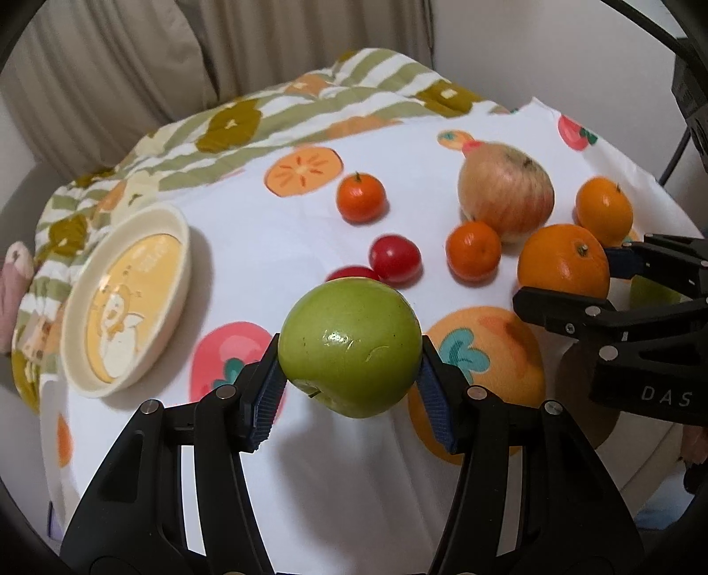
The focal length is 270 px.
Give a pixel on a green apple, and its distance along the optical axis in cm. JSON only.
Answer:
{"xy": [350, 347], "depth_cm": 8.1}

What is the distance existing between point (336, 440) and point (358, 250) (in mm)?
127

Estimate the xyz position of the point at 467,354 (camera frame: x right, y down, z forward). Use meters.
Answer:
(0.067, 0.049, 0.143)

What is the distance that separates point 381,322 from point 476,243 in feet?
0.310

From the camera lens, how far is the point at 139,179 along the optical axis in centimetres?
67.6

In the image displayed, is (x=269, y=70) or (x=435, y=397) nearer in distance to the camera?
(x=435, y=397)

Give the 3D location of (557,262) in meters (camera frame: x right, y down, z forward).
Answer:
(0.100, -0.004, 0.105)

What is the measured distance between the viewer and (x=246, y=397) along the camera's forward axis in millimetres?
73

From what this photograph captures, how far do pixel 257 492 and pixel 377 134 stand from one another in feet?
1.122

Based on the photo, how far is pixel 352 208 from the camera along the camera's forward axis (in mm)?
195

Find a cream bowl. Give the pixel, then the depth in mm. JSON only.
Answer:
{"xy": [128, 301], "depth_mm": 195}

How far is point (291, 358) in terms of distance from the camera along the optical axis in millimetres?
86

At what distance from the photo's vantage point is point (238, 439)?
0.061 meters

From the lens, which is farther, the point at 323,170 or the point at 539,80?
the point at 539,80

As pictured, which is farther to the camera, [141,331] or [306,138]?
[306,138]

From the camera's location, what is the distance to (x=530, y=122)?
0.272 meters

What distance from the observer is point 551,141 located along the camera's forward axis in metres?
0.247

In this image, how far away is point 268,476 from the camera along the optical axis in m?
0.117

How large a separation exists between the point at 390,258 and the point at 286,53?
4.082 ft
